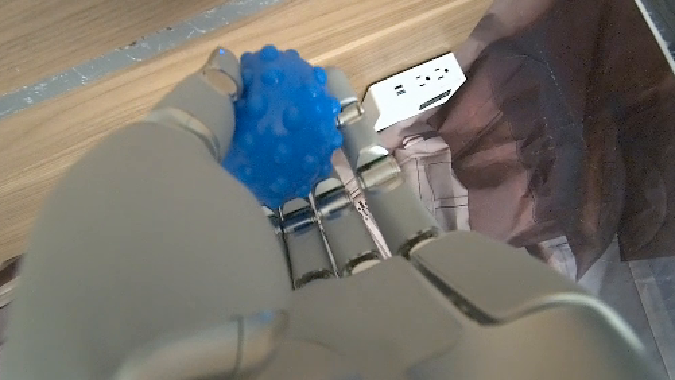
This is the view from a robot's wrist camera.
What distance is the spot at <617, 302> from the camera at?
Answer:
0.513 metres.
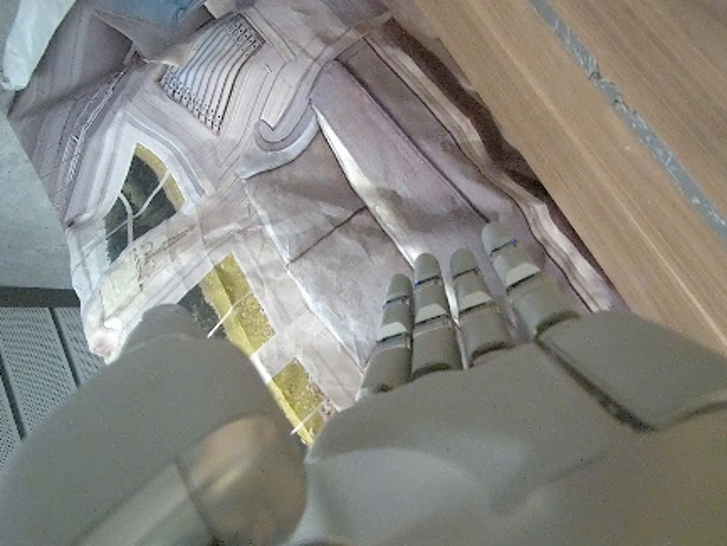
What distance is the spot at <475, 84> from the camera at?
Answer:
0.540 metres.
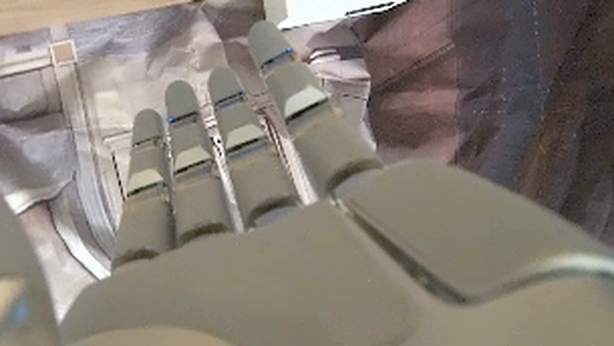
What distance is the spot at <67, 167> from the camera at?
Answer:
0.445 metres.
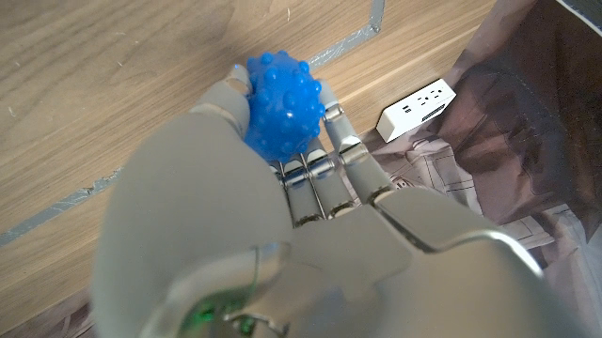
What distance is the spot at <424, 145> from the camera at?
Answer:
0.469 metres.
